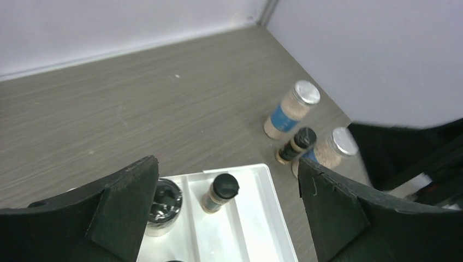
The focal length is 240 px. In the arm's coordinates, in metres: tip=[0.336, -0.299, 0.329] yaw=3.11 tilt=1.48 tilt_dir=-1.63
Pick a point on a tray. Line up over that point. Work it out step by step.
Tray: pixel (242, 234)
Going straight down, the gripper lands at: (175, 243)
Gap right in the image ≈ 0.113 m
Gap up in the image ≈ 0.019 m
Image right, in the arm's axes = (cos(yaw), sin(yaw)) = (cos(3.11), sin(3.11)) = (-1.000, 0.032)
Image up, in the arm's axes = (-sin(yaw), cos(yaw)) = (-0.032, -1.000)
Move = gap right × image right + gap up × image up = 0.113 × (-1.000, 0.032) + 0.019 × (-0.032, -1.000) = (-0.114, -0.015) m
New position = tip + move = (0.336, -0.299) + (-0.114, -0.015) = (0.222, -0.314) m
Length of the move = √((-0.114)² + (-0.015)²) = 0.115 m
Lined up before the move (within 0.02 m)? 0.115 ≥ 0.02, so no
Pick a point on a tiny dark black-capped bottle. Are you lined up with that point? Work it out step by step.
Tiny dark black-capped bottle: pixel (301, 142)
Going straight down, the gripper lands at: (175, 243)
Gap right in the image ≈ 0.210 m
Gap up in the image ≈ 0.178 m
Image right, in the arm's axes = (cos(yaw), sin(yaw)) = (cos(3.11), sin(3.11)) = (-1.000, 0.032)
Image up, in the arm's axes = (-sin(yaw), cos(yaw)) = (-0.032, -1.000)
Move = gap right × image right + gap up × image up = 0.210 × (-1.000, 0.032) + 0.178 × (-0.032, -1.000) = (-0.216, -0.171) m
New position = tip + move = (0.336, -0.299) + (-0.216, -0.171) = (0.120, -0.470) m
Length of the move = √((-0.216)² + (-0.171)²) = 0.275 m
Lined up (within 0.02 m)? 0.275 ≥ 0.02, so no
